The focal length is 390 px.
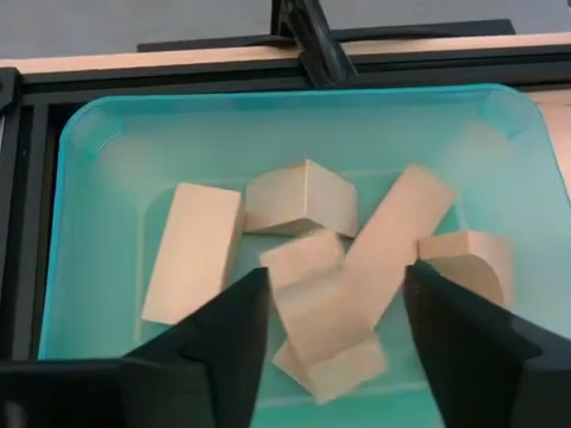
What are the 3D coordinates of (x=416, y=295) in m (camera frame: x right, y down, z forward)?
(0.033, 0.020, 0.094)

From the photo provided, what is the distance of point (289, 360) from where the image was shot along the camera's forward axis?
16.3 cm

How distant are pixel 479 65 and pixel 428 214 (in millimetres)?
113

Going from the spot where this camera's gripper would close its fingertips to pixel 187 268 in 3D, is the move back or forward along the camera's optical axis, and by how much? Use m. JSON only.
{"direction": "forward", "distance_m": 0.056}

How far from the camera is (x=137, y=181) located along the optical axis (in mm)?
192

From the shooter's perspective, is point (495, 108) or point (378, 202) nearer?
point (495, 108)

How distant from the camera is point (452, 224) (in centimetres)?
20.1

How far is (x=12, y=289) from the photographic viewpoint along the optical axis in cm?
17.0

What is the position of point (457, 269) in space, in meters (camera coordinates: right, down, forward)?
(0.075, 0.024, 0.164)

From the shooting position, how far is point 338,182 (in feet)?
0.632

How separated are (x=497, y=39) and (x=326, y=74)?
0.128 metres

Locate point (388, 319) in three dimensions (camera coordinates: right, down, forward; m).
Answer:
(0.051, 0.053, 0.190)

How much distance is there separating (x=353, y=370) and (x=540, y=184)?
111 millimetres

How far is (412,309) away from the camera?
9.7 centimetres

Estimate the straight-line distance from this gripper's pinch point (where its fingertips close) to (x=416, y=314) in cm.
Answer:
2.4

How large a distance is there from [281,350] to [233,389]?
9.9cm

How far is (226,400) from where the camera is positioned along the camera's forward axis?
0.221 feet

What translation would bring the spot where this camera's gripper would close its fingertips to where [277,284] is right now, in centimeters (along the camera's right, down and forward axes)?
(-1.7, 0.6, 3.6)

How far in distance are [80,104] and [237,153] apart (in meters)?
0.085

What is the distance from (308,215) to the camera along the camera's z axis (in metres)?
0.178

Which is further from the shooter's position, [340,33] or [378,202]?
[340,33]

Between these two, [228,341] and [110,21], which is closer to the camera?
[228,341]

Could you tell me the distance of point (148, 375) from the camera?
42 millimetres

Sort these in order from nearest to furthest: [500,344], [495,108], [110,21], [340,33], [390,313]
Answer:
[500,344] < [495,108] < [390,313] < [340,33] < [110,21]

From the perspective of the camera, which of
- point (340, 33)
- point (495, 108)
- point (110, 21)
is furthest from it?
point (110, 21)

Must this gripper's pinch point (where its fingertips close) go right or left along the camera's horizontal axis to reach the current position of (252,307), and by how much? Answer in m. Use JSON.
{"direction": "left", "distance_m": 0.022}

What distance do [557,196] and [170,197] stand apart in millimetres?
176
